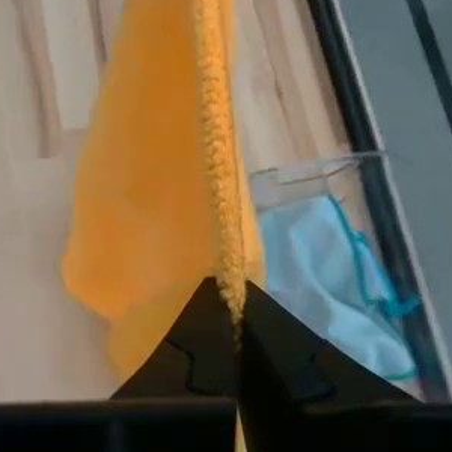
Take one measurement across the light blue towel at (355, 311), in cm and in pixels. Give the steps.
True span ~ 19.4 cm
Edge pixels: (272, 209), (409, 377)
Apparent span = sqrt((409 - 272)**2 + (377 - 209)**2) = 217 px
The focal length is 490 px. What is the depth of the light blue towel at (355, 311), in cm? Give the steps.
Distance from the camera = focal length * true span / apparent span = 490 * 19.4 / 217 = 43.8 cm
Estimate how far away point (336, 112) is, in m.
0.53
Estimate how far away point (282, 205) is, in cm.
45.6
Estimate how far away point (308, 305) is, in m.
0.42
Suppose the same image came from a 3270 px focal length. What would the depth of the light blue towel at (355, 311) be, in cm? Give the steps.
Distance from the camera = focal length * true span / apparent span = 3270 * 19.4 / 217 = 292.3 cm
